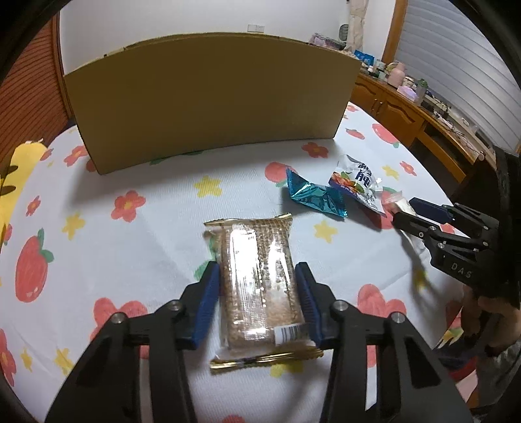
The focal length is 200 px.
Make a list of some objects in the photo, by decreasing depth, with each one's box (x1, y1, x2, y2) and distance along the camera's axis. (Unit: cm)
wooden cabinet: [350, 77, 383, 115], 116.6 cm
wooden cabinet: [373, 93, 424, 147], 100.2 cm
pink bottle: [387, 63, 405, 88], 99.6 cm
teal foil candy: [286, 168, 347, 218], 16.3 cm
brown cardboard box: [65, 33, 360, 174], 12.8 cm

